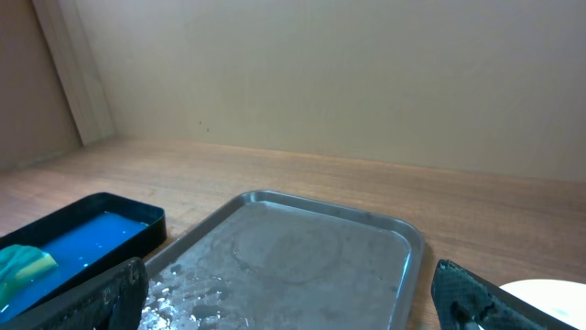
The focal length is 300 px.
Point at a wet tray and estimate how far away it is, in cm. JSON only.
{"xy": [291, 262], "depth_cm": 36.9}
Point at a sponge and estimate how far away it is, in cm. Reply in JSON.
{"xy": [25, 262], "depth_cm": 37.1}
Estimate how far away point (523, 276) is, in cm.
32.2
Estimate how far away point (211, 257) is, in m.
0.39
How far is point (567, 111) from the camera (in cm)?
45.6
